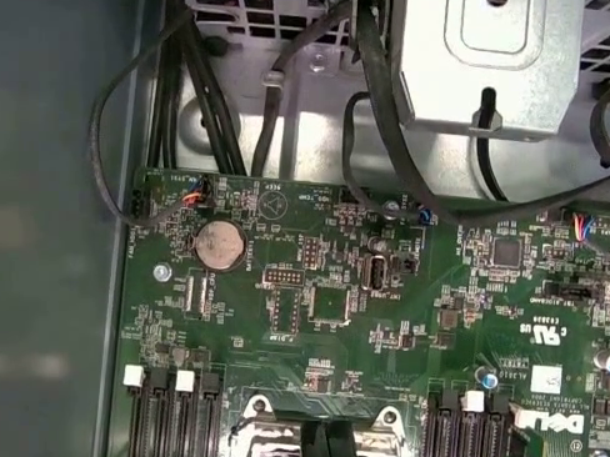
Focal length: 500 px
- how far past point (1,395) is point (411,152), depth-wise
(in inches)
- Estimated 4.0 inches.
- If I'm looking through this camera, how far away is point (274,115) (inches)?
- 8.9 inches, roughly.
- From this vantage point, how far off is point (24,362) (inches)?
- About 5.4 inches from the camera.
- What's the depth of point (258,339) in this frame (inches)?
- Point (258,339) sits about 8.3 inches away.
